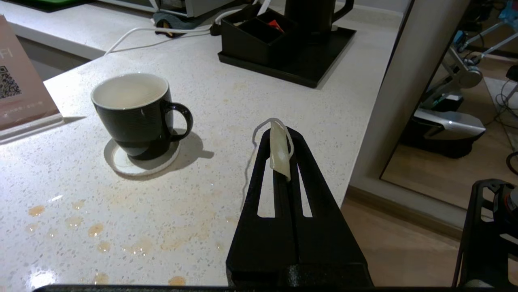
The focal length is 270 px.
* **the cup near (132, 96) breadth:** 9.2 centimetres
